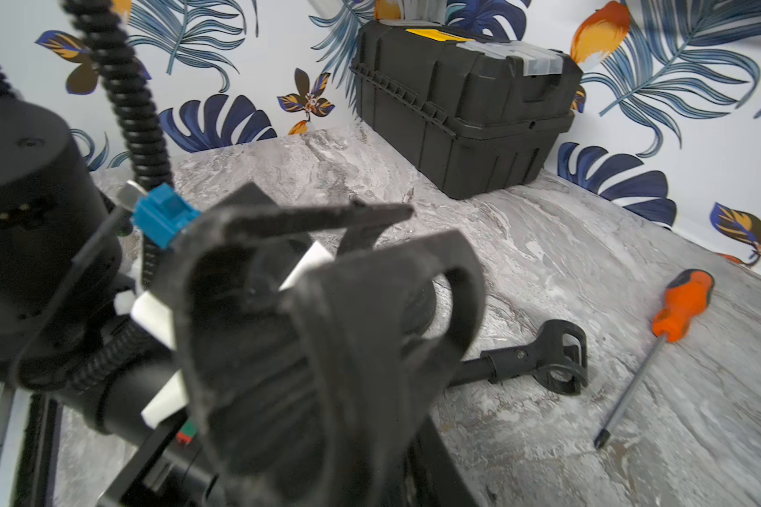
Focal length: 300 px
1. From the fingertips, how far forward (along the gripper axis) is the screwdriver (m)? Leave out the unit.
0.20
2. Quick one: lateral offset from the jaws to the shaft at 623,403 (m)? Leave out the unit. Use signs: + is left.
-0.21
3. Would you say the screwdriver is left or right of the gripper?
right
4. Depth to the shaft at 623,403, please. Report lengths in m. Leave out the unit.
0.24
